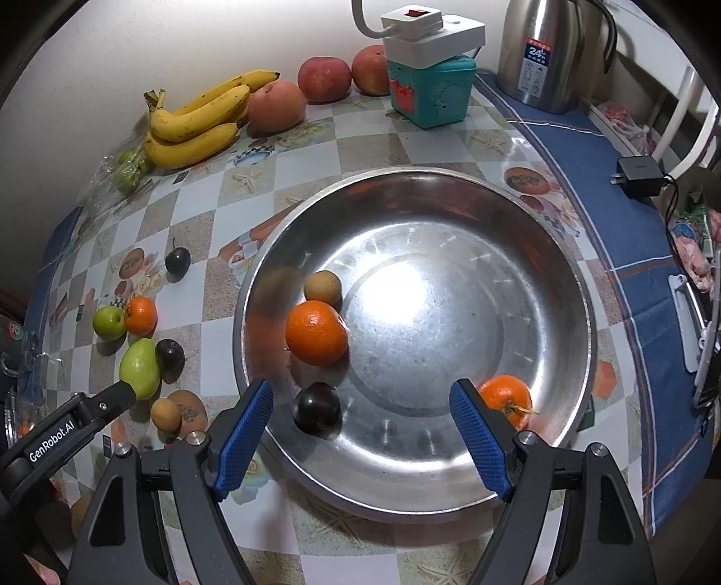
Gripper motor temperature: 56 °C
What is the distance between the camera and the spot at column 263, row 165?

Looks like 0.259 m.

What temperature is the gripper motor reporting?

The gripper motor is reporting 56 °C.

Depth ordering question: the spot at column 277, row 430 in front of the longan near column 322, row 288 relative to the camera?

yes

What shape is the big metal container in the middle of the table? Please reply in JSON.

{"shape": "round"}

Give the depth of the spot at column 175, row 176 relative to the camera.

0.289 m.

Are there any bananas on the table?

Yes, there is a bunch of yellow bananas near the back of the table.

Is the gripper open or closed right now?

Open

